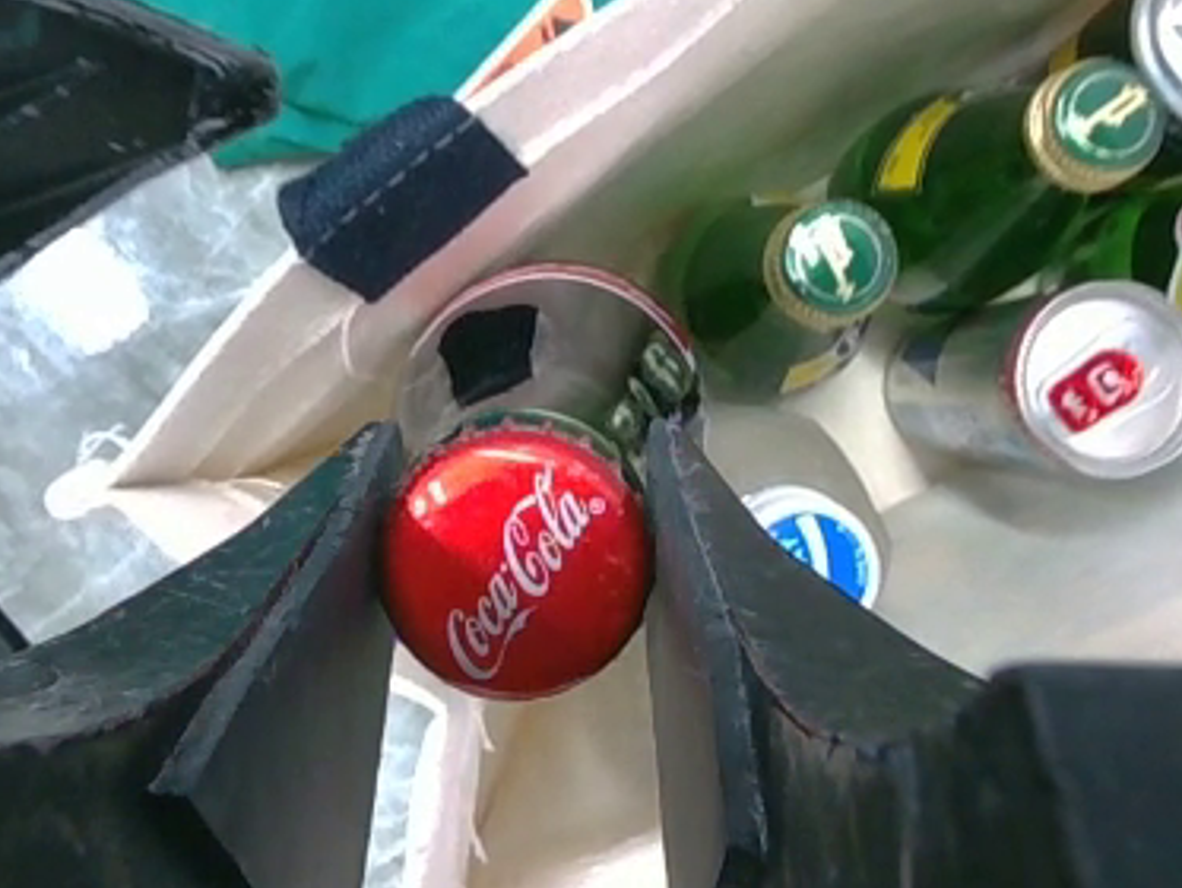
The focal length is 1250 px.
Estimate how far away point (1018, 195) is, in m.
0.319
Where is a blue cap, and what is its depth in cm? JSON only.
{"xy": [828, 540], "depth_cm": 25.0}
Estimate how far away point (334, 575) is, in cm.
9.9
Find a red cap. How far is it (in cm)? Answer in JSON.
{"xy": [518, 566], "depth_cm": 9.8}
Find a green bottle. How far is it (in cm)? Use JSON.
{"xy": [980, 176], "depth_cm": 32.5}
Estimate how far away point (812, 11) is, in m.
0.245
